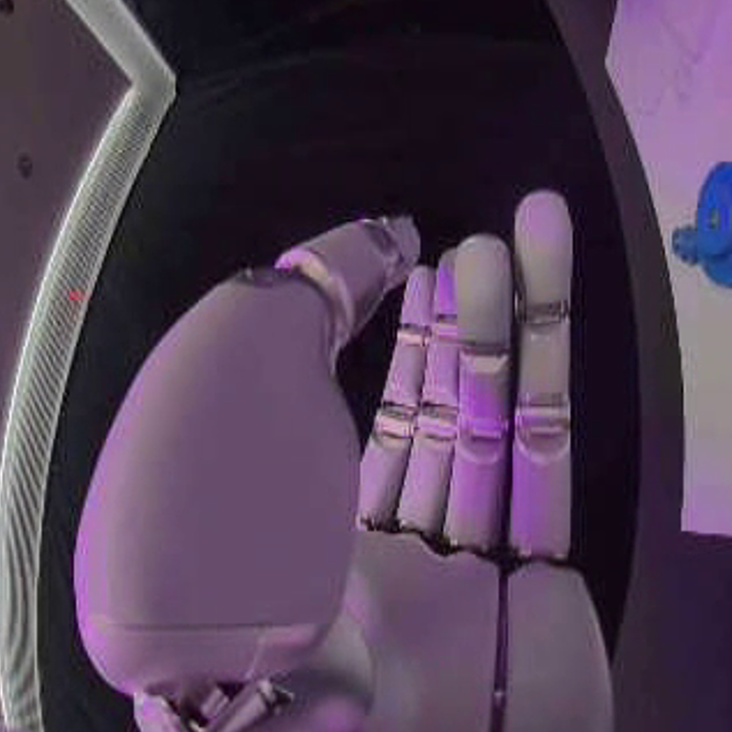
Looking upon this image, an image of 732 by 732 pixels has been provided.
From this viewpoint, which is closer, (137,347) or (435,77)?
(435,77)

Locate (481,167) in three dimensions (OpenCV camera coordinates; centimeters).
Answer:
(25.8, -34.0, 60.4)

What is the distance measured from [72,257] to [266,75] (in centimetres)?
117.6

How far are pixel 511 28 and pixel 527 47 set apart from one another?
101mm

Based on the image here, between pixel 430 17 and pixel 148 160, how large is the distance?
53.26 inches

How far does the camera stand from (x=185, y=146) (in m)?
1.047

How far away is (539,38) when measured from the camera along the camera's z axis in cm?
60.7

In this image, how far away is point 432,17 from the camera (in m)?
0.716

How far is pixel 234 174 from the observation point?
2.896ft

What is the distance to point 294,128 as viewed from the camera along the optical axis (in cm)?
82.5

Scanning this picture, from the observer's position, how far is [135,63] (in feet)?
3.351

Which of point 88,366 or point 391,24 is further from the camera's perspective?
point 88,366

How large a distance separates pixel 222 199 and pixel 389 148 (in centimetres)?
55.1

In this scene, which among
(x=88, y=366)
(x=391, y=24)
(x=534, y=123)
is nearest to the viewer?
(x=534, y=123)

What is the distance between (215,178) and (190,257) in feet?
0.798

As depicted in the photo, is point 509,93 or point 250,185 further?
point 250,185

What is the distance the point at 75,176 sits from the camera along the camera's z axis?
1.008 meters

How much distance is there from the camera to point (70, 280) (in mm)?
1076

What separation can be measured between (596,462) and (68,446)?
1.915m

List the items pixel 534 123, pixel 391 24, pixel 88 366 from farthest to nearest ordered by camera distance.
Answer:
pixel 88 366, pixel 391 24, pixel 534 123

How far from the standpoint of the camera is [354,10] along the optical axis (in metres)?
0.830

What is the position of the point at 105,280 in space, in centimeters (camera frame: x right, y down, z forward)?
(-121.5, -31.3, 111.5)

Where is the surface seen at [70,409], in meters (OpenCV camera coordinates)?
(-1.426, 0.195, 1.086)
